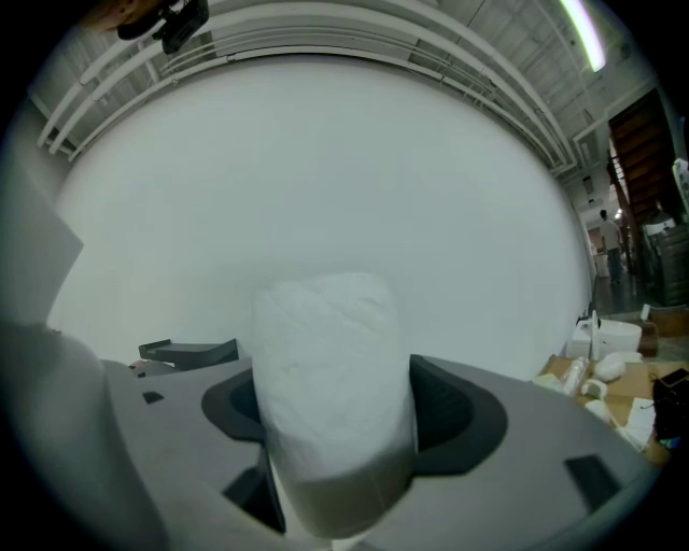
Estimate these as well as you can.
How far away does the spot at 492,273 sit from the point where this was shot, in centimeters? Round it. 34
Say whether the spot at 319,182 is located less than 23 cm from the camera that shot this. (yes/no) No.
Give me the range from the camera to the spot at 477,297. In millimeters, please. 327
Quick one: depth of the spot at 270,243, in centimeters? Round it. 29
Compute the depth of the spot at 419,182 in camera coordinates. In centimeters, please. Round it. 34
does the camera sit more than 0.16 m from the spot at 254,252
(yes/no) Yes.
